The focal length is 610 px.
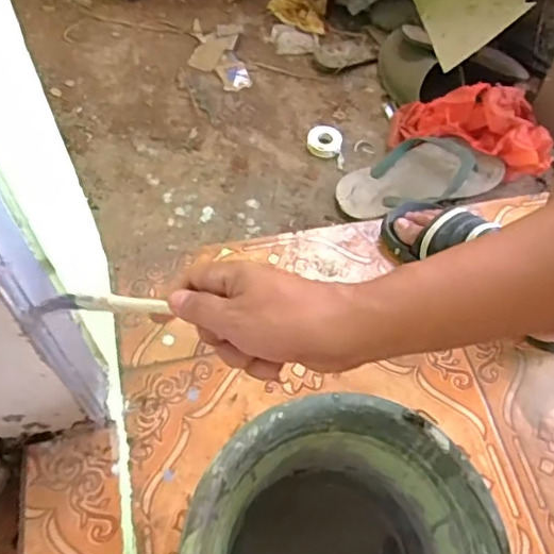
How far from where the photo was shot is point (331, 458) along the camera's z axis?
1.983 ft

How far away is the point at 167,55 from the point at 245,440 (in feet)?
2.378

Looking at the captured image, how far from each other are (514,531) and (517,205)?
0.419m

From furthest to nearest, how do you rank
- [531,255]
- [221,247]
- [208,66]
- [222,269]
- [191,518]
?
[208,66], [221,247], [191,518], [222,269], [531,255]

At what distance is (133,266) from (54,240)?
15.3cm

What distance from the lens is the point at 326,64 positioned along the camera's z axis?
0.992 metres

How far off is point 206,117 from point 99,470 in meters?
0.534

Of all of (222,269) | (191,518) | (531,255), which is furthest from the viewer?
(191,518)

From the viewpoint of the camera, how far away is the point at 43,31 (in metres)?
1.051

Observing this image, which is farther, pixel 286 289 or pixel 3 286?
pixel 3 286

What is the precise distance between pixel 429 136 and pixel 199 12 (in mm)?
504

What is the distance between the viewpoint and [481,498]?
51.1cm

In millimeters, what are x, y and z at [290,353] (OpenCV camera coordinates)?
(9, 43, 368)

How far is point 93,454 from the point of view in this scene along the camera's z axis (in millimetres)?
652

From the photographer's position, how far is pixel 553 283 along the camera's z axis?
0.350 meters

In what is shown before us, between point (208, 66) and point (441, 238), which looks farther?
point (208, 66)

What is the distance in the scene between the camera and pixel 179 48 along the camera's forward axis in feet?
3.359

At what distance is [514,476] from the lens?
680 mm

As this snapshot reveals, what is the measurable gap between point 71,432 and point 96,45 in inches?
26.53

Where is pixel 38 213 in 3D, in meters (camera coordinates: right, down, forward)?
(-0.240, -0.067, 0.631)

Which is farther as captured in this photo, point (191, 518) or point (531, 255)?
point (191, 518)

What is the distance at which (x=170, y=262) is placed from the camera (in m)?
0.799

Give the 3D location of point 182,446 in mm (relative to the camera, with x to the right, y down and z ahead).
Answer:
(-100, 176, 692)
